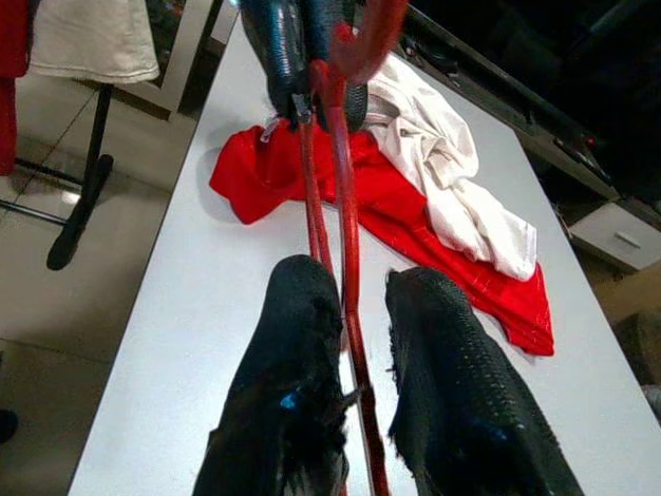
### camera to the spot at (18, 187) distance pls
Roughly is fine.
Estimated at 96 centimetres.

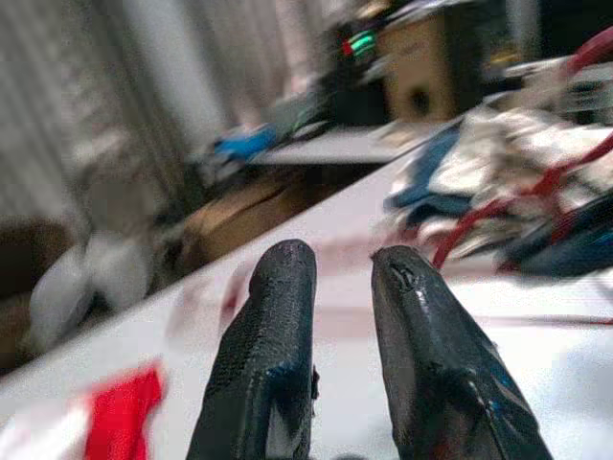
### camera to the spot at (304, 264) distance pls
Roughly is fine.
Estimated at 9 centimetres.

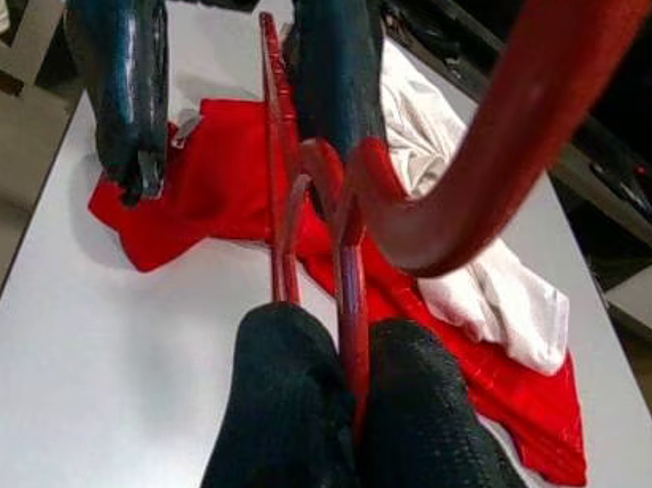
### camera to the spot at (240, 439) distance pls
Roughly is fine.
Estimated at 7 centimetres.

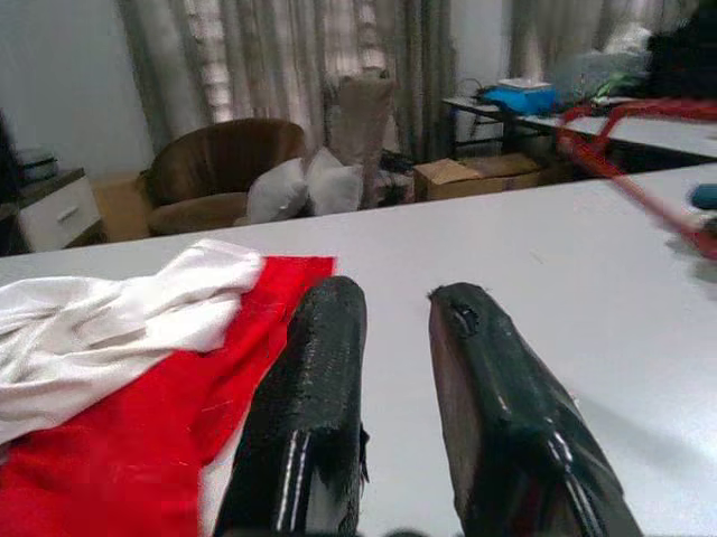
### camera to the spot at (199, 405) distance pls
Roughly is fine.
Estimated at 32 centimetres.

